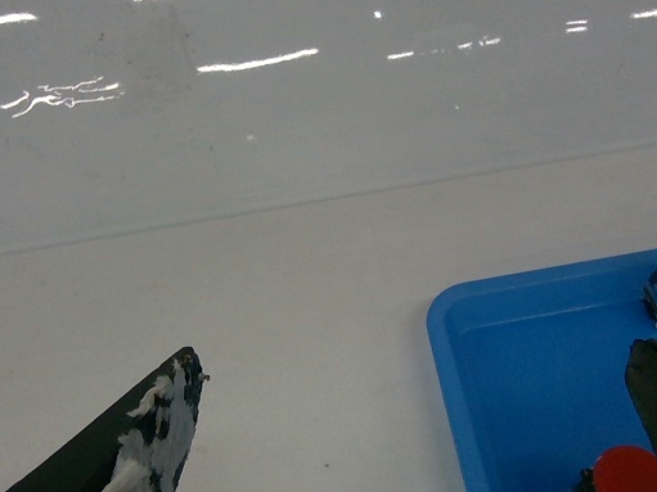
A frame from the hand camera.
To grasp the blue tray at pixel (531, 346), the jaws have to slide right.
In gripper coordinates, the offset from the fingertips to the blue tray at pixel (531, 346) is 0.108 m right, 0.187 m down and 0.216 m forward.
